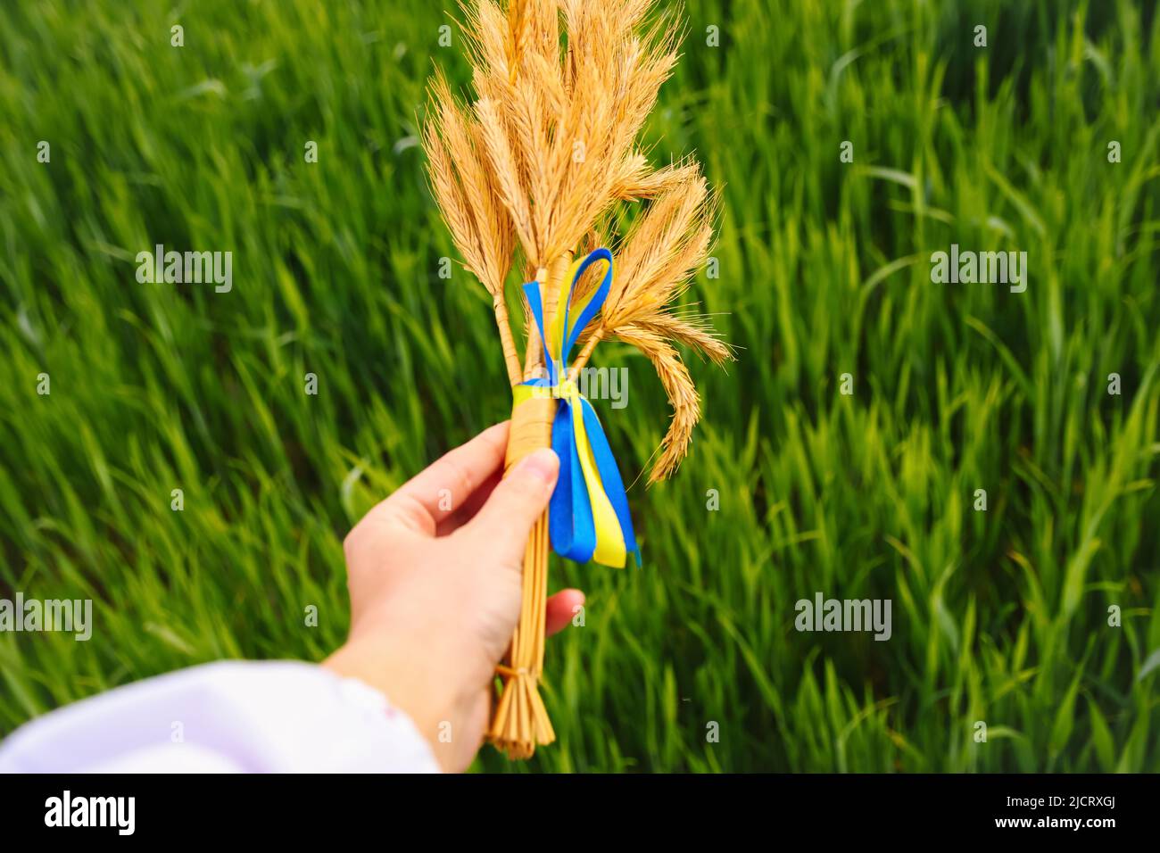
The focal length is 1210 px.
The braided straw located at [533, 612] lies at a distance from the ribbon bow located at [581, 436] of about 9.2 cm.
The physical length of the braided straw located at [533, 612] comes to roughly 17.8 cm.
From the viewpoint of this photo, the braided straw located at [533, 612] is 60.1 cm away.
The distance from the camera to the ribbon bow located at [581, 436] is 61.8 cm.
